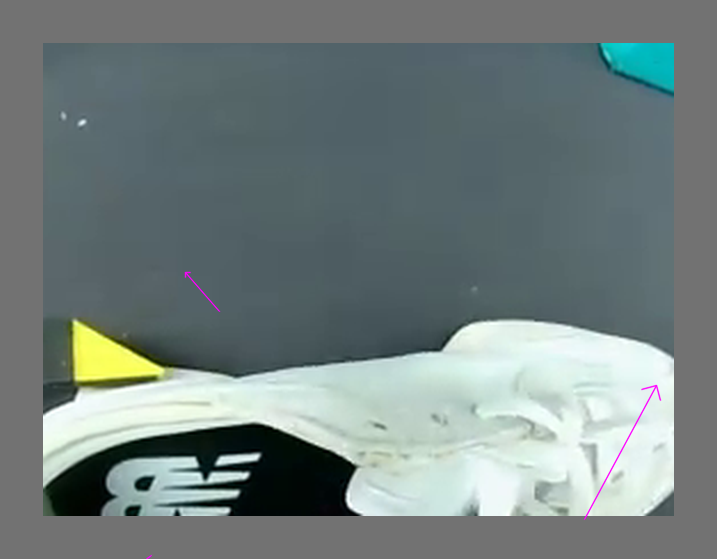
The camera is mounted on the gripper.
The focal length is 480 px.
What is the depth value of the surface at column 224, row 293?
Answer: ~7.9 inches
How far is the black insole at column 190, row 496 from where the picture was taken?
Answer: ~5.8 inches
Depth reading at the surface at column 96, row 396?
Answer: ~5.6 inches
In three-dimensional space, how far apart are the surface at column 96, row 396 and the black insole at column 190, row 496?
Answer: ~1.8 inches
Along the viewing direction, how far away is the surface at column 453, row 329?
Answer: ~8.4 inches
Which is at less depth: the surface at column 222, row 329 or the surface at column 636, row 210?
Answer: the surface at column 222, row 329
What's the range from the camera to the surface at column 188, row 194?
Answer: ~8.2 inches
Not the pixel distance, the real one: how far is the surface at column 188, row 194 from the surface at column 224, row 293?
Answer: ~1.9 inches
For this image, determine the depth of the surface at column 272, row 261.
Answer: ~8.2 inches
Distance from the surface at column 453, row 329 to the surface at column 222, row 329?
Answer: ~4.0 inches
